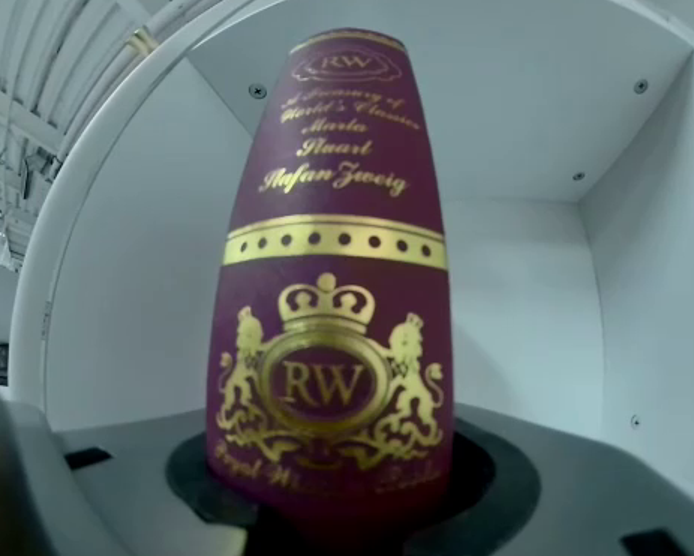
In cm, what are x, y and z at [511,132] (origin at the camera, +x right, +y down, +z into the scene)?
(14.6, -13.2, 15.6)

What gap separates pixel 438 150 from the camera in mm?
195

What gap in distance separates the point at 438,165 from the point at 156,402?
30.8cm

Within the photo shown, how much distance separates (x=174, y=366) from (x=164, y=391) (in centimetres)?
1.8

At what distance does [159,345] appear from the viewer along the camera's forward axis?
115 mm

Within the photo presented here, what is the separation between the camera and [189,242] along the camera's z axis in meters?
0.141

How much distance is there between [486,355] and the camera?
0.205 meters

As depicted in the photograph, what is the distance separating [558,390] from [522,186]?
23.3cm

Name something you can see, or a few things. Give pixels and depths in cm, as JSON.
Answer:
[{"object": "book", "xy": [335, 282], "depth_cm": 5.5}]

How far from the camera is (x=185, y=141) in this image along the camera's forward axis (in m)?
0.129

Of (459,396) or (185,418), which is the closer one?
(185,418)

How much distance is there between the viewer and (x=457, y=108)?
149 mm

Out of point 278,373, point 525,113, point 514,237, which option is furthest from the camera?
point 514,237

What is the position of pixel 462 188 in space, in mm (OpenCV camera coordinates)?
(134, -107, 239)

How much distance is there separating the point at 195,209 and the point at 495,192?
30.5cm

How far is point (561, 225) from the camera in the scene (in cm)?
21.1

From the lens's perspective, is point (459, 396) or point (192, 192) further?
point (459, 396)

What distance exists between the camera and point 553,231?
213 millimetres
